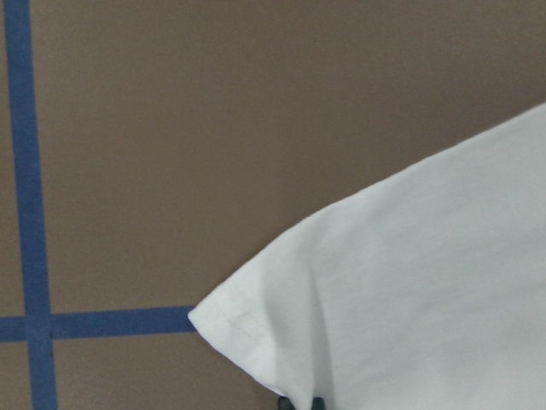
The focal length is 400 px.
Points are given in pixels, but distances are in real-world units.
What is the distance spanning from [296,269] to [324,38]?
86 millimetres

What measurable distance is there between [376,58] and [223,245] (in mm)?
90

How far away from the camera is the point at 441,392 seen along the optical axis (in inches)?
5.80

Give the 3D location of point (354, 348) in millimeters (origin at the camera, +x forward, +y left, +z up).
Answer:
(148, -30, -52)

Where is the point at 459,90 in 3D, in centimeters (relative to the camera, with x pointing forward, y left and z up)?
(14.6, -6.8, 4.3)

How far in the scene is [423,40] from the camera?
0.15 metres

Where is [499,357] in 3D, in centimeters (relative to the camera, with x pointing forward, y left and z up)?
(14.6, -8.4, -5.6)

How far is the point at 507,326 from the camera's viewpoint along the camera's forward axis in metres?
0.15

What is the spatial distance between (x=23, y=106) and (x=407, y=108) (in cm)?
14.4

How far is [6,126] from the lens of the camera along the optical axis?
0.15 metres

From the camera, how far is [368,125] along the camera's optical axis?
0.482 ft

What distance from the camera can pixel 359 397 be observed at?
0.15 meters

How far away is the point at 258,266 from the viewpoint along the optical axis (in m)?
0.15

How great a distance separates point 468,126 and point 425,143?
17mm

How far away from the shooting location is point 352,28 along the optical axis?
5.75 inches

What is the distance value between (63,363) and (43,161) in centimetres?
7.8

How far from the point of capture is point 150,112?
0.15 metres

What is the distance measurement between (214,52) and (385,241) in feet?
0.31
